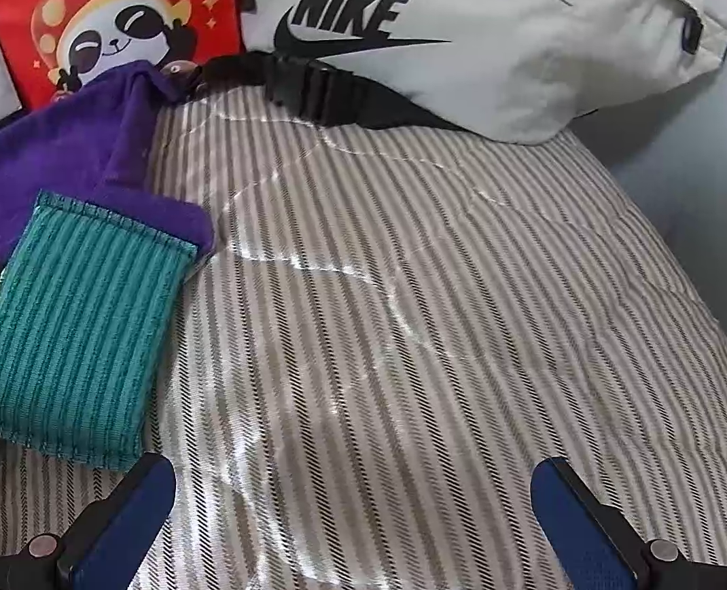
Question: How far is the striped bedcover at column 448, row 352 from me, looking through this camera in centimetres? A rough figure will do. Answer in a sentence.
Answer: Seen from the camera, the striped bedcover at column 448, row 352 lies at a depth of 18 centimetres.

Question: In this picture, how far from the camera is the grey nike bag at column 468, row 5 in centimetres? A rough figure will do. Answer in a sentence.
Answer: The grey nike bag at column 468, row 5 lies at roughly 21 centimetres from the camera.

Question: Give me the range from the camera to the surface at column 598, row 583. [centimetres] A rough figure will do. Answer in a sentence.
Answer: The surface at column 598, row 583 is at a depth of 6 centimetres.

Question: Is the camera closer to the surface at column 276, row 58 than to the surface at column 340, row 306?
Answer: no

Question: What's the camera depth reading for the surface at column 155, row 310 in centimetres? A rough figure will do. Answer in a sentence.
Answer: The camera is separated from the surface at column 155, row 310 by 17 centimetres.

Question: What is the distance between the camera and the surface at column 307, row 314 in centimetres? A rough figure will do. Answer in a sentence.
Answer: Looking through the camera, the surface at column 307, row 314 is about 19 centimetres away.

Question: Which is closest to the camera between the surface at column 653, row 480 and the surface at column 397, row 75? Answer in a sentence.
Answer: From the camera's viewpoint, the closer of the surface at column 653, row 480 and the surface at column 397, row 75 is the surface at column 653, row 480.

